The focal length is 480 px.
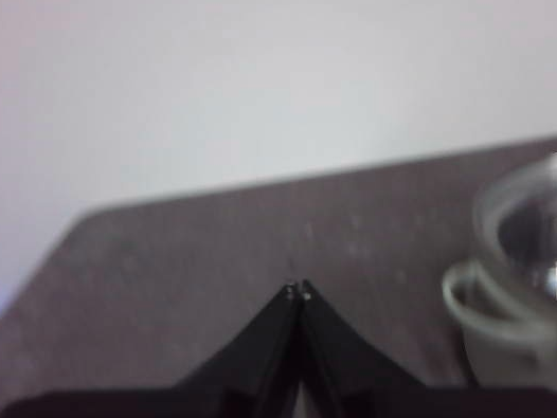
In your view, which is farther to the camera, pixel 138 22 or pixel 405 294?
pixel 138 22

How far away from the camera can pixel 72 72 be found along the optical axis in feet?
2.404

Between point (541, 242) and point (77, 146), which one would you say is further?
point (77, 146)

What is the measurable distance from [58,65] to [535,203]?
67.0 cm

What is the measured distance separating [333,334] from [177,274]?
1.695 ft

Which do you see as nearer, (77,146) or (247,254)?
(247,254)

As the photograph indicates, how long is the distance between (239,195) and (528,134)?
50.7 centimetres

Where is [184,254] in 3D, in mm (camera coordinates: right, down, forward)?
(-122, 59, 635)

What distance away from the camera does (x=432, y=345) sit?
1.380ft

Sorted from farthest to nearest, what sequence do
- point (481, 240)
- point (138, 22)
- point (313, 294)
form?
point (138, 22) → point (481, 240) → point (313, 294)

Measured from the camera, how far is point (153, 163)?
0.797 metres

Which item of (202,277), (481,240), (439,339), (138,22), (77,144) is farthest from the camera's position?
(77,144)

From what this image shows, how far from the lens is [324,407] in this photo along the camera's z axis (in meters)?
0.088

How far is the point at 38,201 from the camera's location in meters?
0.812

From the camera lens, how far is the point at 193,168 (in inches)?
31.65

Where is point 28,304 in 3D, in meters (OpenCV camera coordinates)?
(-0.294, 0.112, 0.585)

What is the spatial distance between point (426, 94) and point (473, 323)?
58.0 centimetres

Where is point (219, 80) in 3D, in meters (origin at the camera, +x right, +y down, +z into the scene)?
(-0.091, -0.199, 0.746)

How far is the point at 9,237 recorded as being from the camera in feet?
2.734

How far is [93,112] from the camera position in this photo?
0.758m

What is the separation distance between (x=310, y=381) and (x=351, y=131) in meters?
0.718

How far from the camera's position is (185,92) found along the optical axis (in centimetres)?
75.2

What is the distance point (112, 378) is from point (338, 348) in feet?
1.356
